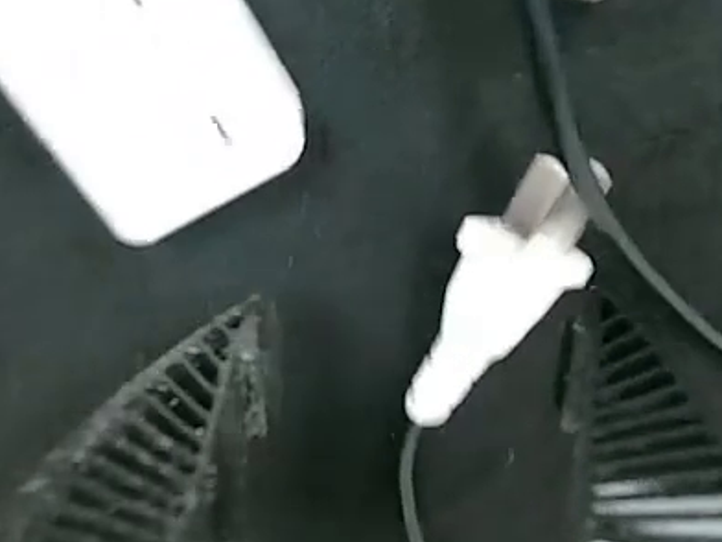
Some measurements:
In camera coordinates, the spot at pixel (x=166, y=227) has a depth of 135 millimetres.
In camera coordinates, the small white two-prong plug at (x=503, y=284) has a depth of 143 millimetres.
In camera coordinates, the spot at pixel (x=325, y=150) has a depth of 139 millimetres.
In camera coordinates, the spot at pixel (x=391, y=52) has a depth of 135 millimetres.
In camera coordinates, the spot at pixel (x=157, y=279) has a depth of 143 millimetres.
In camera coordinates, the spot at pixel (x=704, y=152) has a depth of 152 millimetres.
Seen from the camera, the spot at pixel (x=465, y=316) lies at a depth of 145 millimetres.
